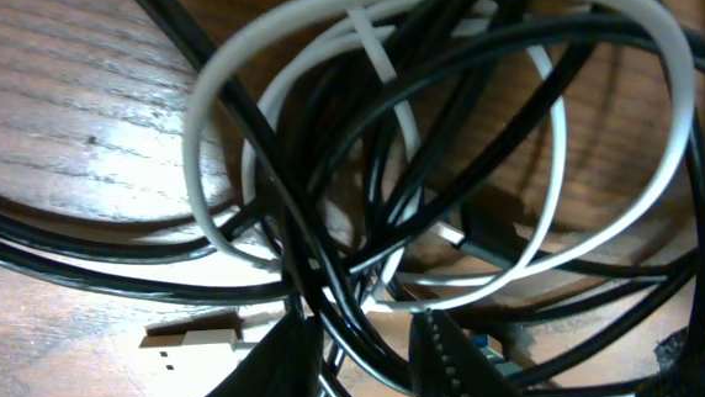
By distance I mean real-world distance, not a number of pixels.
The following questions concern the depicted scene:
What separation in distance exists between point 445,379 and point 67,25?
96 millimetres

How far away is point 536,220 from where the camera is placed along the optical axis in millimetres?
119

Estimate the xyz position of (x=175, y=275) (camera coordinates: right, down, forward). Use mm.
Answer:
(-47, 21, 109)

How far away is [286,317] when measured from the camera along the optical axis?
87 millimetres

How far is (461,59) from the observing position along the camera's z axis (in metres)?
0.07

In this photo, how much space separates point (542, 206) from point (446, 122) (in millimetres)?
48

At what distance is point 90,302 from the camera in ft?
0.36

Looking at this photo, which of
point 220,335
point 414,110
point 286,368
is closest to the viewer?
point 286,368

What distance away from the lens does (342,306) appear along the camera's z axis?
9.7cm

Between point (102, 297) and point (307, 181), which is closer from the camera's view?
point (307, 181)

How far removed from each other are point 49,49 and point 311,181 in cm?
5.7

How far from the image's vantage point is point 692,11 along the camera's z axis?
95 millimetres

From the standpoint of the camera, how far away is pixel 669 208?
126mm

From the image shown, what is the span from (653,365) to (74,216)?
222mm

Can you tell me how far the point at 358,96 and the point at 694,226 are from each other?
13.0 cm

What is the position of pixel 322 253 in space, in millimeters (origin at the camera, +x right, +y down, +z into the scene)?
(-7, 12, 89)

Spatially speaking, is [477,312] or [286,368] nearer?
[286,368]

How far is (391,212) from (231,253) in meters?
0.04

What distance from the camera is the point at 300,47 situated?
8.5 centimetres

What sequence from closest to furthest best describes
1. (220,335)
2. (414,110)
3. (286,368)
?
(286,368)
(414,110)
(220,335)

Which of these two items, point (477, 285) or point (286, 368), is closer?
point (286, 368)

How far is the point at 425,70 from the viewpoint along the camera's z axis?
0.07 m

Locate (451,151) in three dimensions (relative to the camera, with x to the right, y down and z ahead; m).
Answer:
(0.026, -0.012, 0.103)
